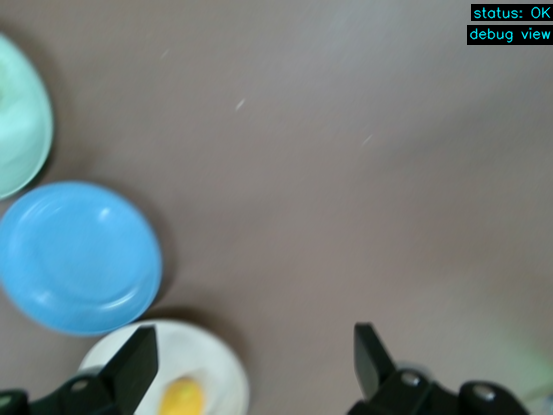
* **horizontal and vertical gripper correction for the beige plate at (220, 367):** left 0.065 m, down 0.186 m
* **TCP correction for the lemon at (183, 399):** left 0.107 m, down 0.209 m
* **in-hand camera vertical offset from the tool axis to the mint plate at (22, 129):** up 0.124 m
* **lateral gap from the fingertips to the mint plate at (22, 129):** left 0.282 m
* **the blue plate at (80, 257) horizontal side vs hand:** left
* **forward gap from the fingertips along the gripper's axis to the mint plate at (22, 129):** 0.237 m
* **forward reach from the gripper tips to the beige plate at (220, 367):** 0.265 m
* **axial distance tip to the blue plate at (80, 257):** 0.251 m
